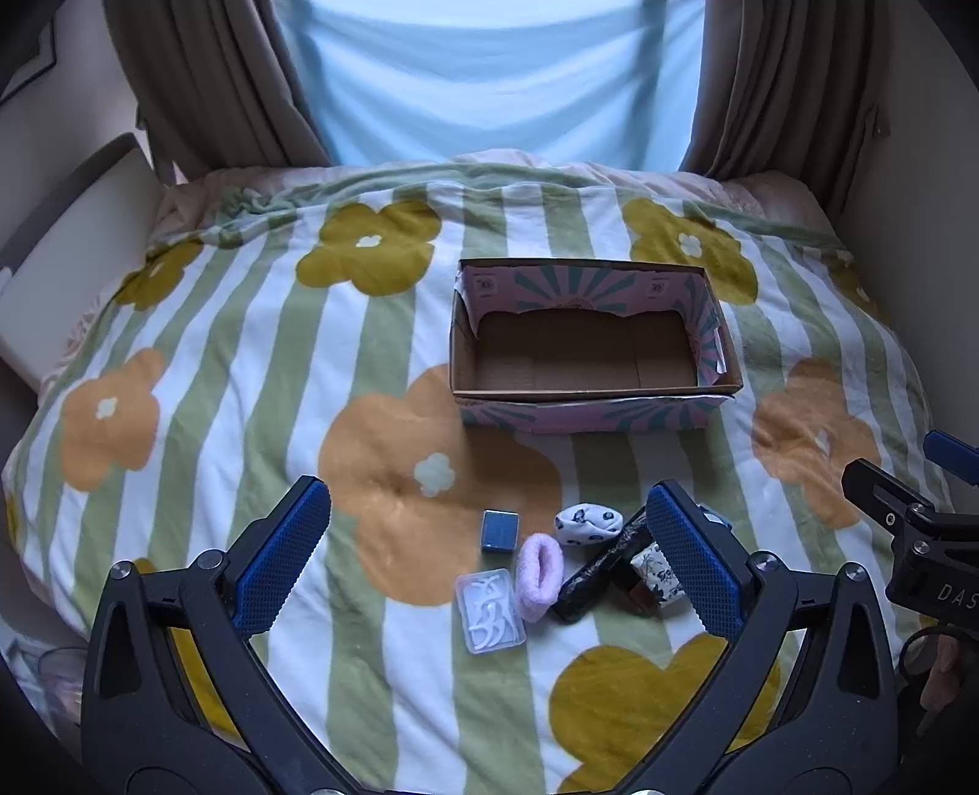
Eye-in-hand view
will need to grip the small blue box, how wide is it Best guess: 3.6 cm.
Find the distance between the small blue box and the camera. 34.0 cm or so.
